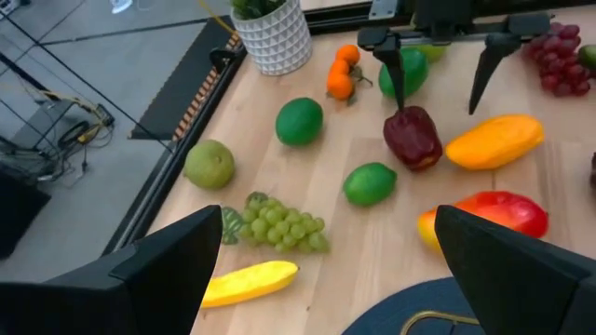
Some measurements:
> Let's figure out how wide the yellow pepper at x=507, y=135 is. I need it in centimeters.
5.4 cm
> What's the overall length of the yellow pepper at x=507, y=135 in centimeters?
10.6 cm
